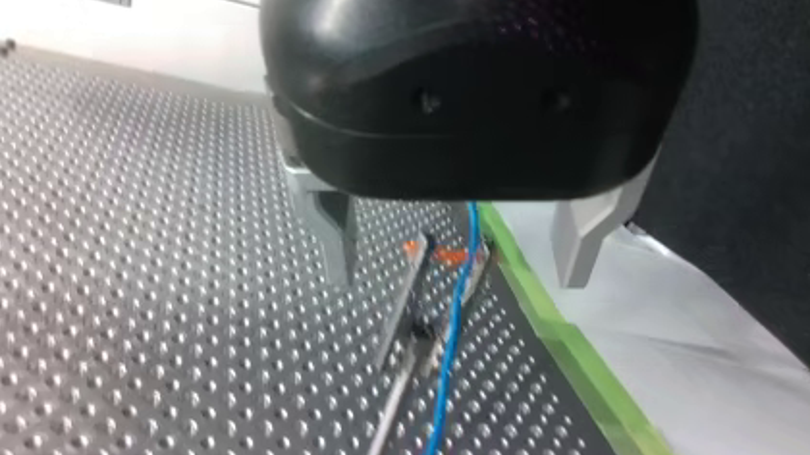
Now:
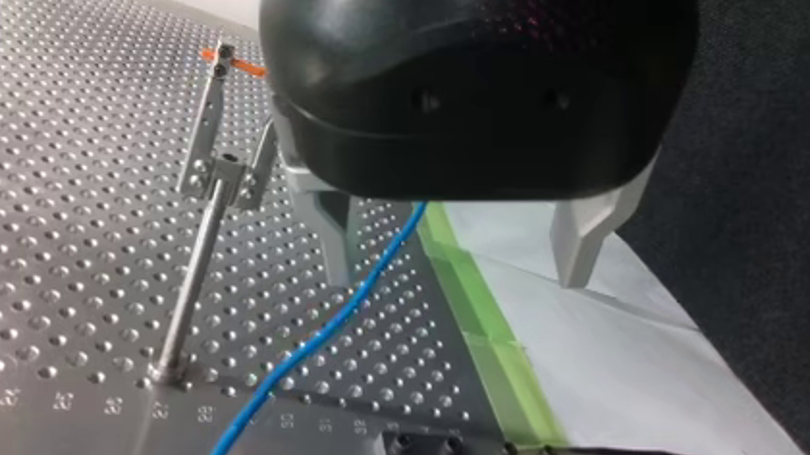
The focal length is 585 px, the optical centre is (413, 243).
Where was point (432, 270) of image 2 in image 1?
[549, 354]
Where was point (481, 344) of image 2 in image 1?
[618, 434]
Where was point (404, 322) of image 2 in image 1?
[542, 423]
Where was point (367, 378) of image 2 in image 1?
out of view
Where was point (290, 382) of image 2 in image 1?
out of view
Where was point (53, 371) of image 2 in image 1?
out of view
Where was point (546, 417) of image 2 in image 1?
out of view
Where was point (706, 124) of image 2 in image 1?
[784, 154]
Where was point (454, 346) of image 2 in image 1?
[595, 442]
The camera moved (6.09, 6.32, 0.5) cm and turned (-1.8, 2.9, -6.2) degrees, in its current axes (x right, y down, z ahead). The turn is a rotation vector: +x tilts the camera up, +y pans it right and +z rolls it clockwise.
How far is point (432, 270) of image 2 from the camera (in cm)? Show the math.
In image 1: (549, 354)
Lens distortion: small
With the camera's turn undone = (549, 354) rotated by (1.8, -2.9, 6.2) degrees = (506, 346)
Shift in y = 346 - 270 = 76 px
Pixels from centre = 346 - 243 = 103 px
Depth = (focal length · move down - pixels from centre · move ahead) / shift = (585 · 6.32 - 103 · 0.5) / 76 = (3697.2 - 51.5) / 76 = 3645.7 / 76 = 48.0 cm
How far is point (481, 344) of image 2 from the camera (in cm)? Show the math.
In image 1: (618, 434)
Lens distortion: small
With the camera's turn undone = (618, 434) rotated by (1.8, -2.9, 6.2) degrees = (563, 430)
Shift in y = 430 - 344 = 86 px
Pixels from centre = 430 - 243 = 187 px
Depth = (focal length · move down - pixels from centre · move ahead) / shift = (585 · 6.32 - 187 · 0.5) / 86 = (3697.2 - 93.5) / 86 = 3603.7 / 86 = 41.9 cm
